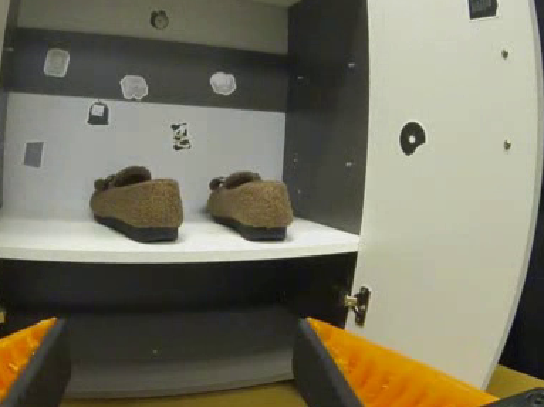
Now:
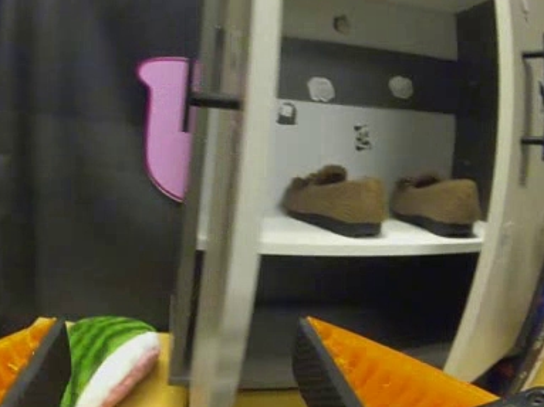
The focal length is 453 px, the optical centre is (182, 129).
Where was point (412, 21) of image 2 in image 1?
[238, 16]
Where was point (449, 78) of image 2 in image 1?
[277, 74]
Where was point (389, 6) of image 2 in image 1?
out of view
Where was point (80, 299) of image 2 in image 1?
out of view
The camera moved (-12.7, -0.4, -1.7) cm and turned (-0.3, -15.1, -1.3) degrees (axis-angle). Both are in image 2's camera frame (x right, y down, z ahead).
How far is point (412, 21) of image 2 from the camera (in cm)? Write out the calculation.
Same point in image 1: (238, 16)
Lens distortion: too large to triangulate
Depth by eye: about 75.5 cm
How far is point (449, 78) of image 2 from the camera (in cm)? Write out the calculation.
Same point in image 1: (277, 74)
Lens distortion: too large to triangulate
Depth by eye: about 75.4 cm
